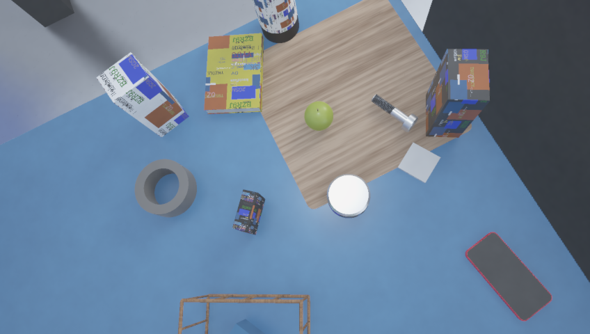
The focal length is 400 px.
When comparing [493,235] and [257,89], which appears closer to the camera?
[493,235]

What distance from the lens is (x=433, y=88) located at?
0.769 metres

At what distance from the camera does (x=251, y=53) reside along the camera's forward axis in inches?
35.21

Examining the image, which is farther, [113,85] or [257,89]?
[257,89]

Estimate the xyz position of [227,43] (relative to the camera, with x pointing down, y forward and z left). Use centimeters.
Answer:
(-28.2, 90.8, 15.3)

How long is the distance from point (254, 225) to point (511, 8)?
77.8 centimetres

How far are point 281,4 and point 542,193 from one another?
0.938 meters

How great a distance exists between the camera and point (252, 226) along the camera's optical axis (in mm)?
772

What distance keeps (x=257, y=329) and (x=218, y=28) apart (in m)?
1.523

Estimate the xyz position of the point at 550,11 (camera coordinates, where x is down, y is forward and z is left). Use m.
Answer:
(-0.323, 0.827, -0.531)

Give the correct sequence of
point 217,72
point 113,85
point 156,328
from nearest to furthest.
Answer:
point 113,85 < point 156,328 < point 217,72

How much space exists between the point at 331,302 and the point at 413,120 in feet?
1.283

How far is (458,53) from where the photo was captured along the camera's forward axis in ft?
2.170

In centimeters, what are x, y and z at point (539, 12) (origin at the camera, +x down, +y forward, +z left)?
(-33.2, 85.8, -52.7)

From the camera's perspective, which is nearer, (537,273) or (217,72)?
(537,273)

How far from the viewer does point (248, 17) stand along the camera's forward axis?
1.892m

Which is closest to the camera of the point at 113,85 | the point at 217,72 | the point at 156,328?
the point at 113,85

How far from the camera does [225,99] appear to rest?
874mm

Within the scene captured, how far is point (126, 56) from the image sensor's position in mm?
730

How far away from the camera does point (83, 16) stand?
2014mm

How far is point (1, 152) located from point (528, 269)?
1161 mm

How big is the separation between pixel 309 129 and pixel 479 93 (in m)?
0.346

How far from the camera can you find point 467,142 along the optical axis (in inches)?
31.91
